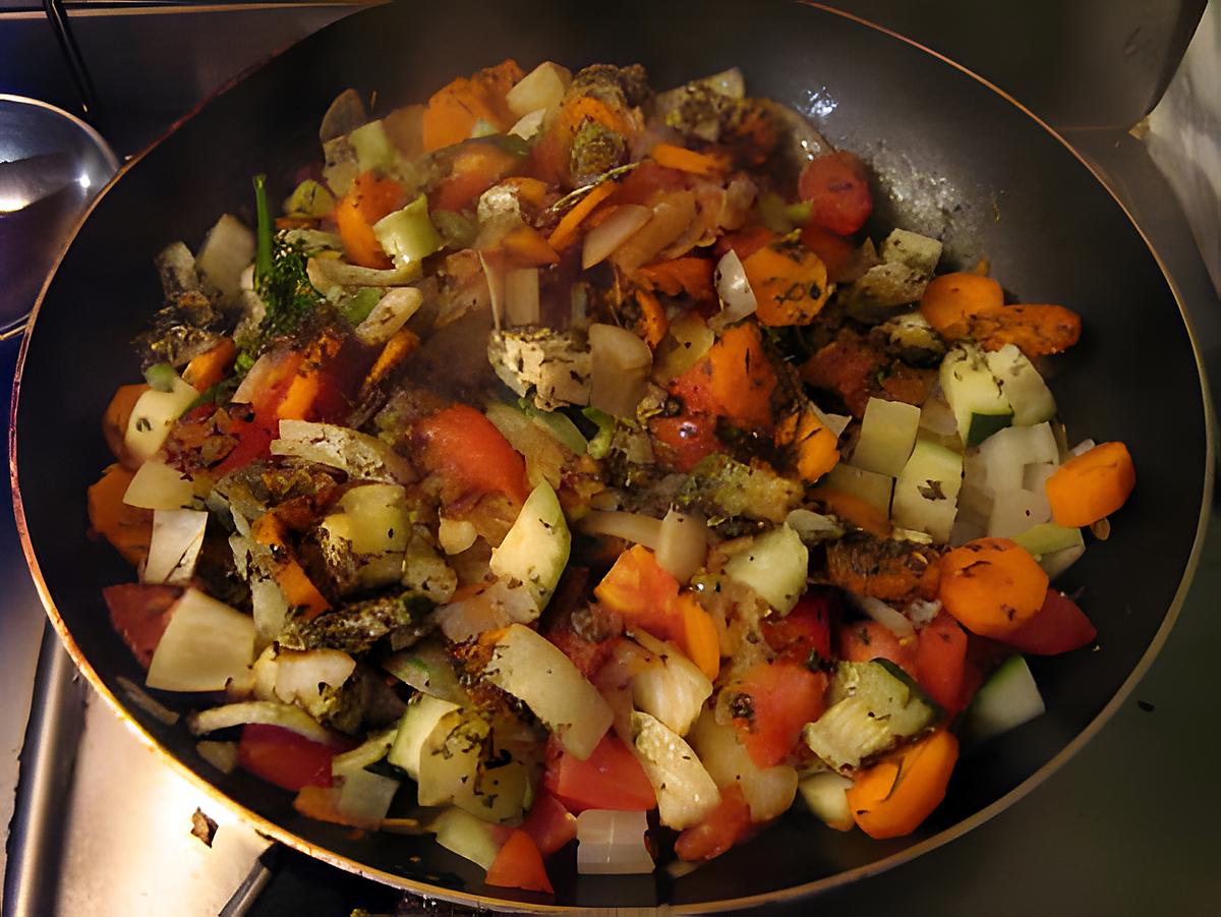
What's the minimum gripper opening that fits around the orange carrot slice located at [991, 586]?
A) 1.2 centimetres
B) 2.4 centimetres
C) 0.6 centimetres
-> B)
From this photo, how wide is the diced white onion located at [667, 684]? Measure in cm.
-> 1.6 centimetres
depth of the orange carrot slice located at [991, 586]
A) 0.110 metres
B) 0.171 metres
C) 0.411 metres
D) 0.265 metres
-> D)
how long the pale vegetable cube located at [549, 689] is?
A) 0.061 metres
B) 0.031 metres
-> B)
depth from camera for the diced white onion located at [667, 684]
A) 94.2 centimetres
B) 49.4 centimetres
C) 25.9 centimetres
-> C)
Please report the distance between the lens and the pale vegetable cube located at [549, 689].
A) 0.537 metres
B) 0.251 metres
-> B)
